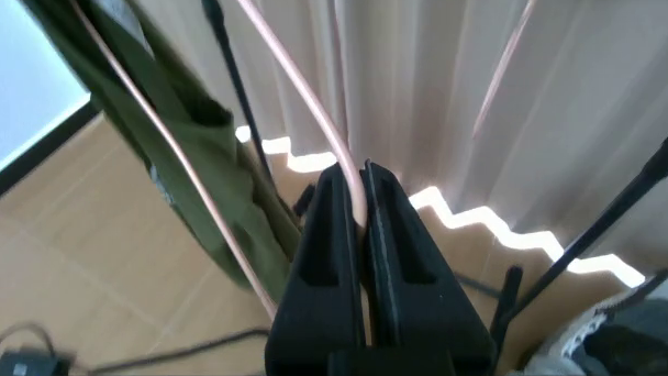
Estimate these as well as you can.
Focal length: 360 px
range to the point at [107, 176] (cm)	152
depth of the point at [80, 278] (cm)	126
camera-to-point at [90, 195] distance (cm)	146
